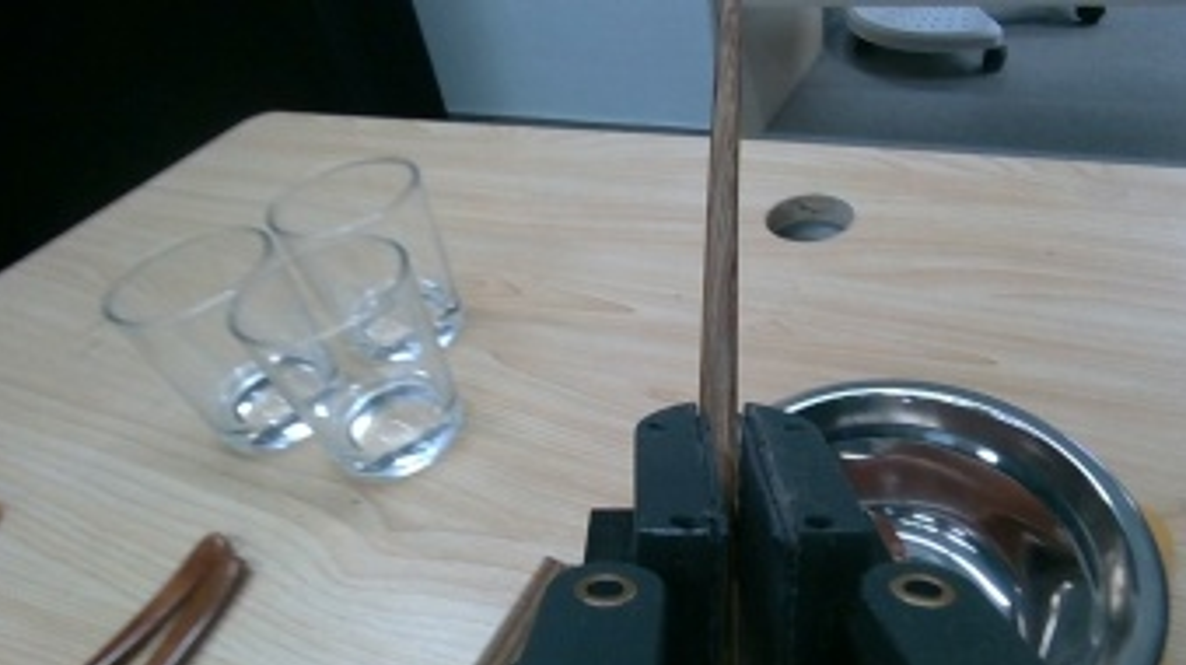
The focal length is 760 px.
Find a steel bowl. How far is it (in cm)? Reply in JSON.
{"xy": [995, 502], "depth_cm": 24.8}
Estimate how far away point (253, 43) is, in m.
1.445
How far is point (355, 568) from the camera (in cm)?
30.7
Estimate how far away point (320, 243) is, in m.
0.333
